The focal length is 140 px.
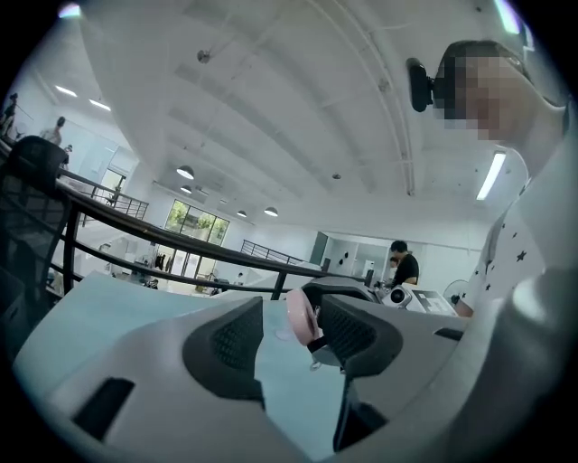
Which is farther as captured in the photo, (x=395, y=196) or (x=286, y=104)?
(x=395, y=196)

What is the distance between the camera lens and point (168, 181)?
15.585 feet

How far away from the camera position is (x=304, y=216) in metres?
5.419

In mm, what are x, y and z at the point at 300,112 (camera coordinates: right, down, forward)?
(188, -2248, 2160)

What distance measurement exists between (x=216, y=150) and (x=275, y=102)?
277.2 centimetres

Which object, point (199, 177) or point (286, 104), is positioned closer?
point (286, 104)

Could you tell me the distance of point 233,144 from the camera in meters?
3.562

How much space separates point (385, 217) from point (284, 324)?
12.754ft

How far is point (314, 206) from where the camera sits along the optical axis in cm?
523.6

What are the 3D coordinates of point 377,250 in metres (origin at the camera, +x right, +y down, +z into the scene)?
(3.286, 0.826, 4.592)

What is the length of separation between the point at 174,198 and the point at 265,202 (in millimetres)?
4562

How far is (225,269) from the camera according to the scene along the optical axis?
22.608ft

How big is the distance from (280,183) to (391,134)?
379.9 cm

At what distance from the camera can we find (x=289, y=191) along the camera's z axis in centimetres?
532.4

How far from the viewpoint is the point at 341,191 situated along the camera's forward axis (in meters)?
4.493

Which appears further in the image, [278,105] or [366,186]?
[366,186]

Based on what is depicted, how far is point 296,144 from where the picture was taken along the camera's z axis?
3.101m

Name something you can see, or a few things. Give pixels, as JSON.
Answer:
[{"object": "pink tape measure", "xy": [302, 314]}]
